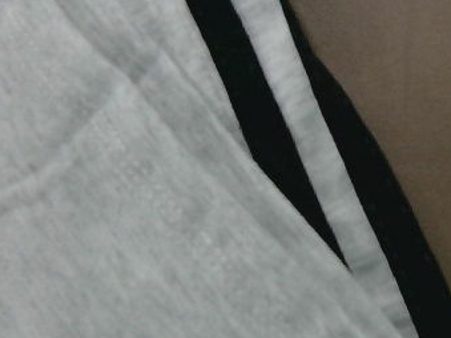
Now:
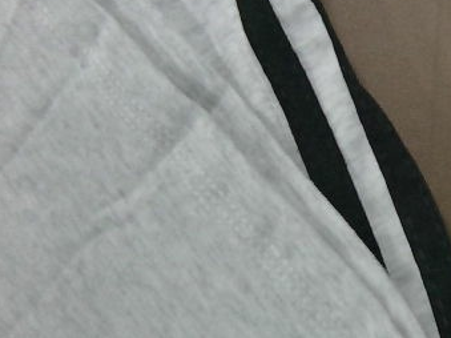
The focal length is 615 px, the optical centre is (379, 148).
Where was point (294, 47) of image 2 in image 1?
[237, 8]
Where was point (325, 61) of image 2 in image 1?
[273, 26]
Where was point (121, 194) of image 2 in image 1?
[32, 169]
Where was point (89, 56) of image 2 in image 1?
[3, 12]
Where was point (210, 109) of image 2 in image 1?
[139, 77]
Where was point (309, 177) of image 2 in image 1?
[252, 158]
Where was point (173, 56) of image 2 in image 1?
[99, 14]
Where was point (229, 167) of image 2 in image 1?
[156, 142]
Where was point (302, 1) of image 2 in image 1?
out of view
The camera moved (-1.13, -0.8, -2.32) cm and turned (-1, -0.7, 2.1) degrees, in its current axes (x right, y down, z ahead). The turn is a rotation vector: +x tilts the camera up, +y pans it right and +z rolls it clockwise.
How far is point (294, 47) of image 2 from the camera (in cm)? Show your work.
In image 1: (237, 8)
Lens distortion: small
With the camera's turn undone = (237, 8) rotated by (1, 0.7, -2.1) degrees = (239, 2)
Shift in x = 239 − 294 = -55 px
Pixels from centre = 239 − 379 = -140 px
Depth = (focal length × move right − pixels from centre × move ahead) / shift = (615 × (-1.13) − (-140) × (-2.32)) / (-55) = (-694.95 − 324.8) / (-55) = -1019.75 / (-55) = 18.5 cm
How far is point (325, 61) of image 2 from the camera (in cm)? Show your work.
In image 1: (273, 26)
Lens distortion: small
With the camera's turn undone = (273, 26) rotated by (1, 0.7, -2.1) degrees = (276, 19)
Shift in x = 276 − 325 = -49 px
Pixels from centre = 276 − 379 = -103 px
Depth = (focal length × move right − pixels from centre × move ahead) / shift = (615 × (-1.13) − (-103) × (-2.32)) / (-49) = (-694.95 − 238.96) / (-49) = -933.91 / (-49) = 19.1 cm
